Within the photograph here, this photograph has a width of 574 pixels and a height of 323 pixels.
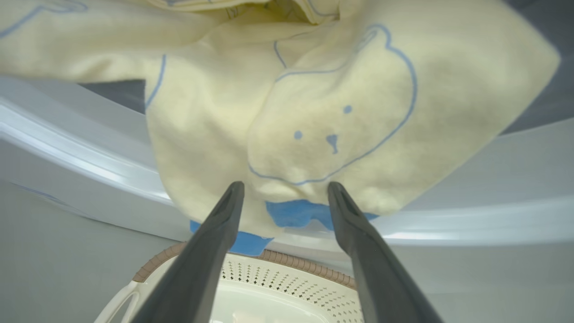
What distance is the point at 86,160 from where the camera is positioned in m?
0.16

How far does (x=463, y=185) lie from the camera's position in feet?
0.43

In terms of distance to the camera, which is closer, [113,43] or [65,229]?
[113,43]

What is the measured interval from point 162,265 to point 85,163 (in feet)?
0.60

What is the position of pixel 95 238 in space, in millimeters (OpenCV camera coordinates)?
(-305, 132, 336)

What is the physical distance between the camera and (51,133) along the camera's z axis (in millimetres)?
147

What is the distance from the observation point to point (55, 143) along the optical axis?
0.15m

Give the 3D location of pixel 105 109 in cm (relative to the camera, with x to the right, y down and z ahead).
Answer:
(-10.9, -2.7, 12.8)

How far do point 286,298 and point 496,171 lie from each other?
0.29 m

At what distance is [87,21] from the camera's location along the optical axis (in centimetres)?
9.0

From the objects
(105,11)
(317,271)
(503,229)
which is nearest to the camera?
(105,11)

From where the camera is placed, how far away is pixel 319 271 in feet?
0.89

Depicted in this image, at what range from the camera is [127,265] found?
33.1cm

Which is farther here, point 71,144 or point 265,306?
point 265,306

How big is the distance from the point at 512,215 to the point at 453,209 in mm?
31

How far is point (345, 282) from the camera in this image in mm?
255

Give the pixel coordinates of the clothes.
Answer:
(314, 111)

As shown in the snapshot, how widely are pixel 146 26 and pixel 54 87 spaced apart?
0.07 m
